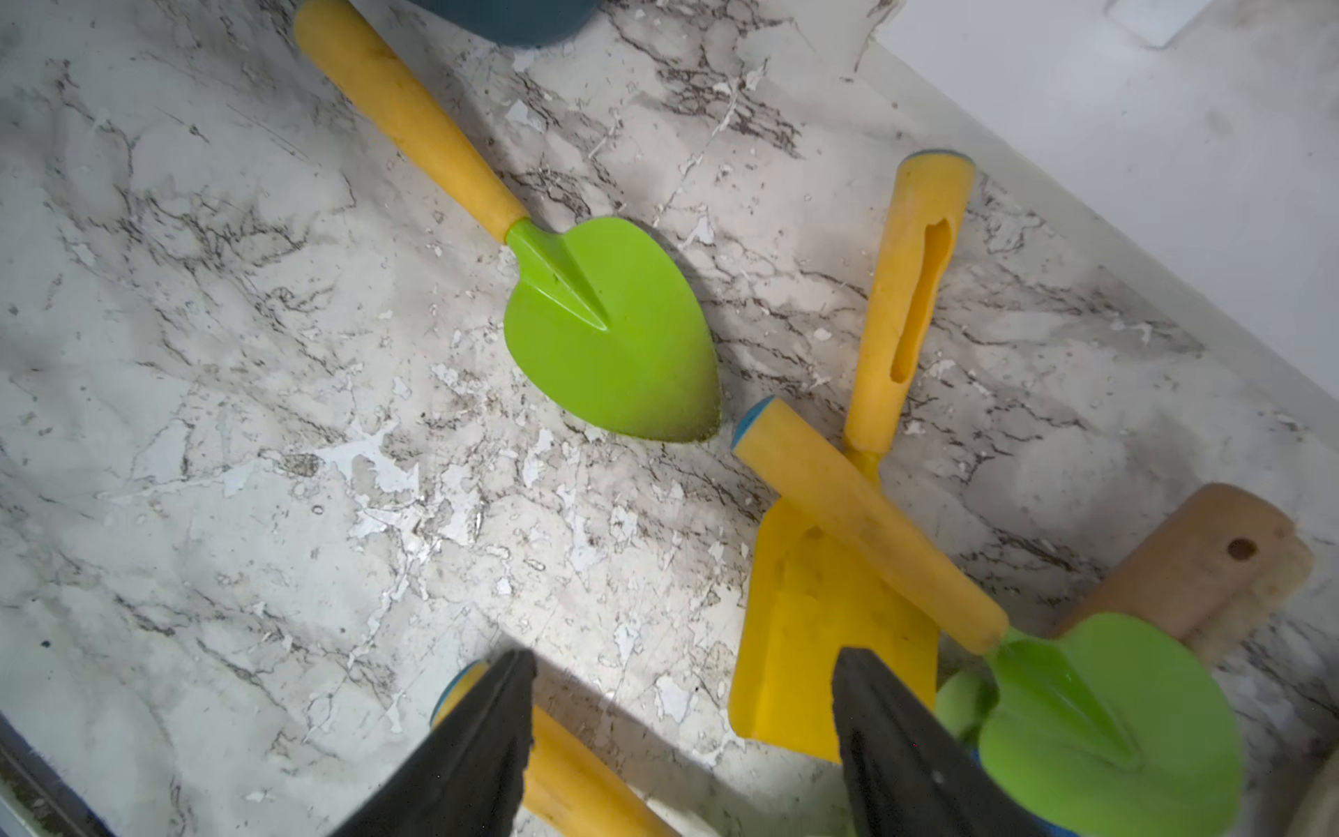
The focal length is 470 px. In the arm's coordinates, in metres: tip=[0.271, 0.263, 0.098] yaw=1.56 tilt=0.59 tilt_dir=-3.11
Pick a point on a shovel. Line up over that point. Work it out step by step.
Shovel: pixel (607, 333)
Where the gripper would land: (681, 585)
Error right in the image ≈ -0.030 m
Error up in the image ≈ 0.094 m
Image right, in the arm's axes = (cos(yaw), sin(yaw)) = (cos(1.56), sin(1.56)) = (0.011, 1.000)
Image up, in the arm's axes = (-sin(yaw), cos(yaw)) = (-1.000, 0.011)
Move = error right × image right + error up × image up = -0.030 × (0.011, 1.000) + 0.094 × (-1.000, 0.011) = (-0.094, -0.029) m
Goal = tip + move = (0.271, 0.263) + (-0.094, -0.029) = (0.177, 0.234) m
Distance to move = √((-0.094)² + (-0.029)²) = 0.098 m
Lined up already (within 0.02 m)? 0.098 ≥ 0.02, so no
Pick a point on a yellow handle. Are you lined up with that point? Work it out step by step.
Yellow handle: pixel (341, 42)
Where the gripper would land: (681, 585)
Error right in the image ≈ -0.125 m
Error up in the image ≈ 0.186 m
Image right, in the arm's axes = (cos(yaw), sin(yaw)) = (cos(1.56), sin(1.56)) = (0.011, 1.000)
Image up, in the arm's axes = (-sin(yaw), cos(yaw)) = (-1.000, 0.011)
Move = error right × image right + error up × image up = -0.125 × (0.011, 1.000) + 0.186 × (-1.000, 0.011) = (-0.187, -0.123) m
Goal = tip + move = (0.271, 0.263) + (-0.187, -0.123) = (0.084, 0.140) m
Distance to move = √((-0.187)² + (-0.123)²) = 0.224 m
Lined up (within 0.02 m)? 0.224 ≥ 0.02, so no
